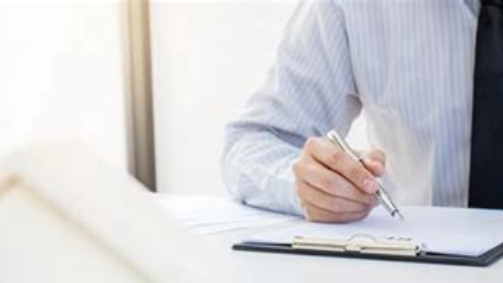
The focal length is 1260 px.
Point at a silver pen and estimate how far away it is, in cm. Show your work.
Location: (360, 160)
Edge pixels: (332, 130), (402, 220)
Size in the image = √((402 - 332)² + (220 - 130)²) = 114 px
Actual size ≈ 11.0 cm
Depth = focal length · actual size / size in the image = 1260 · 11.0 / 114 = 121.6 cm
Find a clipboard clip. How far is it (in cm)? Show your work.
Location: (360, 246)
Edge pixels: (292, 243), (419, 248)
Size in the image = √((419 - 292)² + (248 - 243)²) = 127 px
Actual size ≈ 10.8 cm
Depth = focal length · actual size / size in the image = 1260 · 10.8 / 127 = 107.1 cm
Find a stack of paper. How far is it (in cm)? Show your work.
Location: (218, 213)
Edge pixels: (155, 200), (298, 222)
Size in the image = √((298 - 155)² + (222 - 200)²) = 145 px
Actual size ≈ 15.2 cm
Depth = focal length · actual size / size in the image = 1260 · 15.2 / 145 = 132.1 cm
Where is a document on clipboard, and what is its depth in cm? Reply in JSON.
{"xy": [402, 236], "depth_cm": 112.5}
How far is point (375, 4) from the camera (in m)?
1.554
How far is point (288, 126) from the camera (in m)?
1.550
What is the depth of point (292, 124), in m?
1.553
